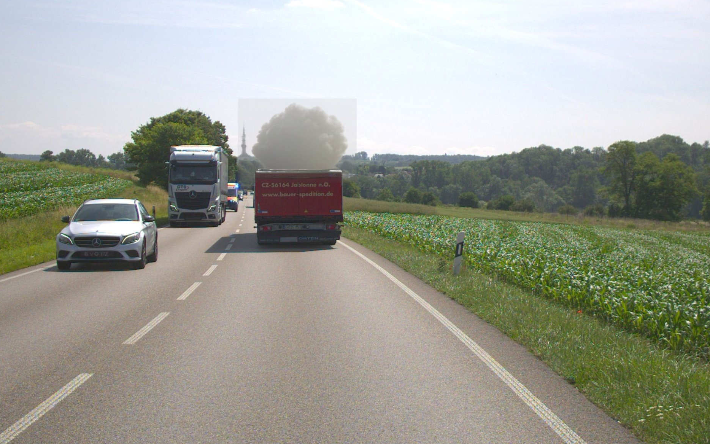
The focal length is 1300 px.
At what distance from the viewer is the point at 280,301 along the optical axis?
61.6 ft

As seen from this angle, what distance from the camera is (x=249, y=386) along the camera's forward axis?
10.5 m

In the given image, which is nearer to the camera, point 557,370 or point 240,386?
point 240,386

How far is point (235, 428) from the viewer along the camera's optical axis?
8591 mm

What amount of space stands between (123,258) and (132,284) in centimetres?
574

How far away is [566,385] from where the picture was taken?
10686 millimetres

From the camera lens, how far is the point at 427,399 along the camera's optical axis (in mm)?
9887

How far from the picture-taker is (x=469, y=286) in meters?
20.3

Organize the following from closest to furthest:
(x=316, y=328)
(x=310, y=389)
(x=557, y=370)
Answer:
1. (x=310, y=389)
2. (x=557, y=370)
3. (x=316, y=328)

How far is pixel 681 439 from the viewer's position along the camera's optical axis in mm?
8042

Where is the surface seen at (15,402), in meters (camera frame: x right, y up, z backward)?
(-2.52, -1.33, -9.67)

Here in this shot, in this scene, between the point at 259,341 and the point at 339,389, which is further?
the point at 259,341

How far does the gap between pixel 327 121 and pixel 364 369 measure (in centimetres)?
2554

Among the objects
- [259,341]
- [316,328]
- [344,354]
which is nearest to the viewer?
[344,354]

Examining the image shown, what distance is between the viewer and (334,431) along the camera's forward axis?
8.52 metres

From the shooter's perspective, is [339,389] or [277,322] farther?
[277,322]

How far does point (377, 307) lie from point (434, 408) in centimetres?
858

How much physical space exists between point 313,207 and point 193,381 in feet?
85.4

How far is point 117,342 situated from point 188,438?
17.7 feet

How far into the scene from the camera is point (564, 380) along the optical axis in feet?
35.8

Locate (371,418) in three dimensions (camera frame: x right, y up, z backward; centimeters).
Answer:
(11, -133, -889)

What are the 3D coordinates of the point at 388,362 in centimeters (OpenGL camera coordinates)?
(31, -128, -1198)

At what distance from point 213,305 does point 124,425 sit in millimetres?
9449
